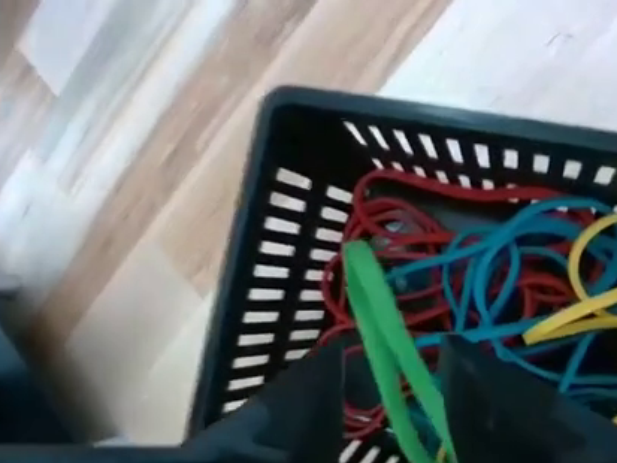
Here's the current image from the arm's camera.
### Am I, at my fingertips, closer than 3cm to the small black slatted plastic bin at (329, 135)?
a: No
b: Yes
a

